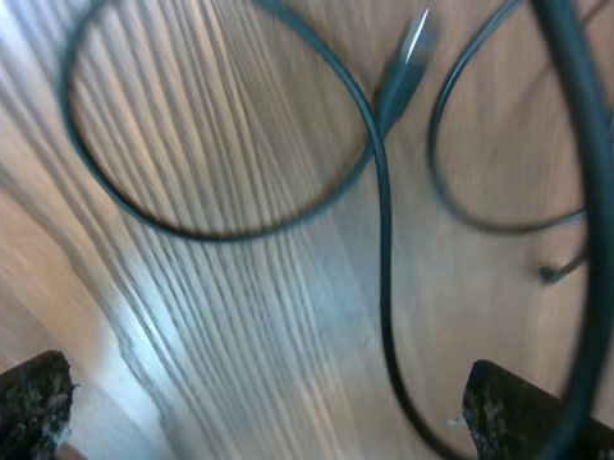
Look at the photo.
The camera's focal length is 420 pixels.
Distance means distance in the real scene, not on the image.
Measure the straight-line distance from point (392, 141) to point (532, 290).
Answer: 128 millimetres.
Measure the straight-line distance from point (452, 76) to point (24, 368).
Answer: 168 millimetres.
Measure the straight-line distance from point (531, 92) to point (476, 99).
Answer: 22 millimetres.
